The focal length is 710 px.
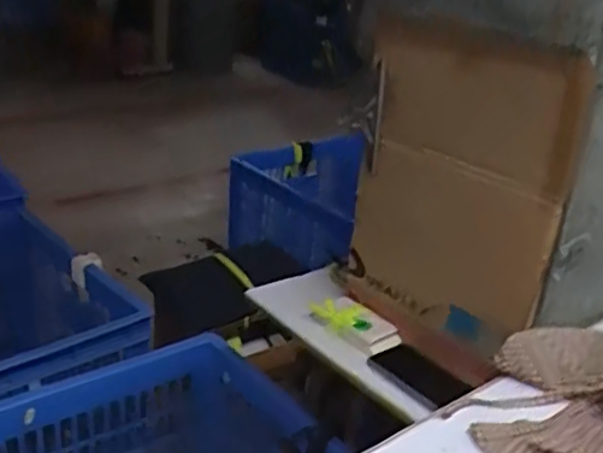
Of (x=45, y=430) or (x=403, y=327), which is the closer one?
(x=403, y=327)

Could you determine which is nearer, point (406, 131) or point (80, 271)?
point (406, 131)

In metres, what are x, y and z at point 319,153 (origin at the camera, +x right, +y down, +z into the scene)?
(0.058, -0.235, 2.320)

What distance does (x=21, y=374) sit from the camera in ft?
3.851

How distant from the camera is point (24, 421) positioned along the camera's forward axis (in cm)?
106.7

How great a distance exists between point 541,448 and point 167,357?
0.709 m

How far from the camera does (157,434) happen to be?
126.7cm

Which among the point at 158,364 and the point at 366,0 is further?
the point at 158,364

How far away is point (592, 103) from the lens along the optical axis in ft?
2.391

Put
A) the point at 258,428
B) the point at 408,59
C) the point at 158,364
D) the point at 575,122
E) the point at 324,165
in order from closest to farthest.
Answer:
1. the point at 575,122
2. the point at 408,59
3. the point at 158,364
4. the point at 258,428
5. the point at 324,165

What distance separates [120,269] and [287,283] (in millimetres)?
1407

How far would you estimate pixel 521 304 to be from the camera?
2.877ft

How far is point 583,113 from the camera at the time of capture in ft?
2.397

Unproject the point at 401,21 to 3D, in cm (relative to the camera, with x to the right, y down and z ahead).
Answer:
(12.1, -24.9, 88.1)

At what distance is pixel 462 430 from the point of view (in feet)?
2.340

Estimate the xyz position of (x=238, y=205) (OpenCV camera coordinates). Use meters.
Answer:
(-0.192, -0.064, 2.166)

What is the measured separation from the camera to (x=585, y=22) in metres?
0.730

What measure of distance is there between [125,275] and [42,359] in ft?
3.994

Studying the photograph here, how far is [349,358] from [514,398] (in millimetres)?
236

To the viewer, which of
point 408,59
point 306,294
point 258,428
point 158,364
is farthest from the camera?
point 258,428

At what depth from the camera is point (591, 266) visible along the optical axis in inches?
34.82

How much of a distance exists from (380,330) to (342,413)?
193mm

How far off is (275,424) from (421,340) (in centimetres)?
50.8
